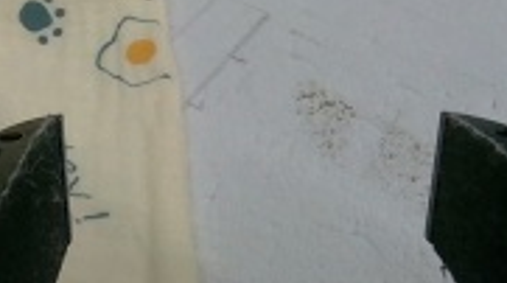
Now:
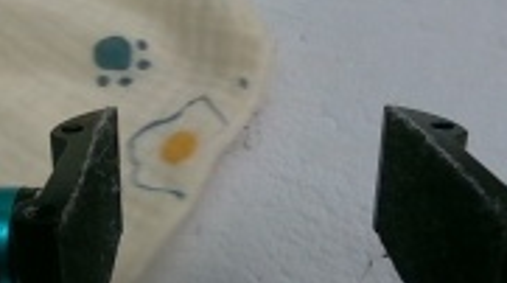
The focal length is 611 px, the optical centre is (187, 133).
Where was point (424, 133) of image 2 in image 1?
on the gripper
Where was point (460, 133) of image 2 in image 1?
on the gripper
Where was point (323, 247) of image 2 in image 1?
out of view
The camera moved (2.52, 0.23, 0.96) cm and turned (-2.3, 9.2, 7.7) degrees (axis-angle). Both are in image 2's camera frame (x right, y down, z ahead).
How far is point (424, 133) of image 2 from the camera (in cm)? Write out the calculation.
Same point in image 1: it moves with the camera, so can't triangulate
Depth ≈ 8.8 cm
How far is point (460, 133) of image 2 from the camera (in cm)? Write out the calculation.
Same point in image 1: it moves with the camera, so can't triangulate
Depth ≈ 9.0 cm
